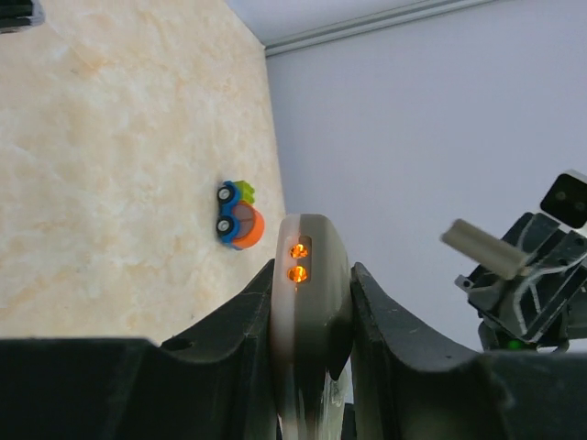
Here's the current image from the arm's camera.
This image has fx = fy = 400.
Query: what is distance of the spot at (137,187) to the camera
Report lengths in metres. Tell me briefly.
Result: Roughly 0.418 m.
Query: What depth would a depth sensor at the camera report for the spot at (210,282) in metres? Tell me briefly.
Result: 0.529 m or so.
Query: How far are the spot at (206,188) and the spot at (54,88) from each other in metres? Tell me briefly.
Result: Estimated: 0.245 m.
Query: Which lies at the greater depth: the spot at (54,88) or the spot at (206,188)? Tell me briefly.
Result: The spot at (206,188) is deeper.
Query: which one is more distant the spot at (33,33) or the spot at (359,346)
Tell me briefly.
Result: The farther one is the spot at (33,33).
Query: Does the spot at (163,65) fall at a range of less than 0.9 m from the camera? (yes/no)
Result: Yes.
